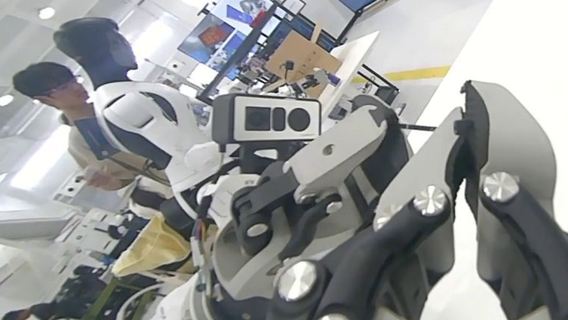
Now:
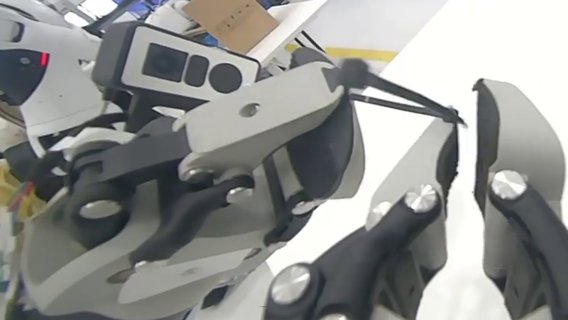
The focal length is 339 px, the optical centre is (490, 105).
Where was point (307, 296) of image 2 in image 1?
on the gripper
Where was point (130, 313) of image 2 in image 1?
hidden
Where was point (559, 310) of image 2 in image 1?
on the gripper
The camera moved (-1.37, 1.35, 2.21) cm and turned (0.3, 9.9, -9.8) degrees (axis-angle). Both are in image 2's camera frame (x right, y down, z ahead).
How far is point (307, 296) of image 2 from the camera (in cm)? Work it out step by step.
Same point in image 1: it moves with the camera, so can't triangulate
Depth by eye ≈ 6.7 cm
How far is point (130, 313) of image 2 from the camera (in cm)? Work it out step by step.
Same point in image 1: hidden, so can't triangulate
Depth by eye ≈ 13.0 cm
